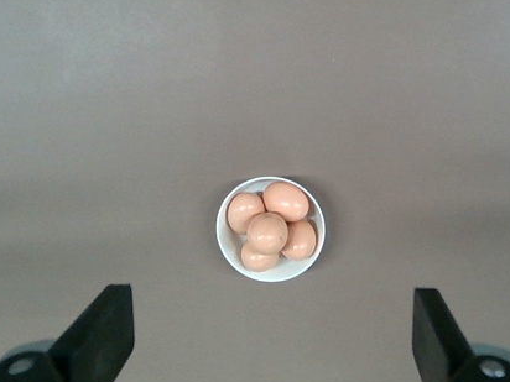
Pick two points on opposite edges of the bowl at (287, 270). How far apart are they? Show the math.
True size ≈ 12.0 cm
Opposite edges: (217, 229), (324, 229)
Size in pixels = 324 − 217 = 107 px
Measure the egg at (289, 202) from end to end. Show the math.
True size ≈ 5.2 cm
Opposite edges: (265, 189), (307, 212)
Size in pixels = √((307 − 265)² + (212 − 189)²) = 48 px
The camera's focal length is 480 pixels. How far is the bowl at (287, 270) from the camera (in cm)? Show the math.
Distance from the camera = focal length × true size ÷ size in pixels = 480 × 12.0 ÷ 107 = 53.8 cm
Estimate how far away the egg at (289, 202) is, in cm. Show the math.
Distance from the camera = focal length × true size ÷ size in pixels = 480 × 5.2 ÷ 48 = 52.0 cm
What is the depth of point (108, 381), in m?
0.132
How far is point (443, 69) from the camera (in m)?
0.540
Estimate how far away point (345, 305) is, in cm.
57.6
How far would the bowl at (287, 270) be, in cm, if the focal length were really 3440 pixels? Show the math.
Distance from the camera = focal length × true size ÷ size in pixels = 3440 × 12.0 ÷ 107 = 385.8 cm
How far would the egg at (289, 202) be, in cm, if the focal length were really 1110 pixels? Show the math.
Distance from the camera = focal length × true size ÷ size in pixels = 1110 × 5.2 ÷ 48 = 120.2 cm
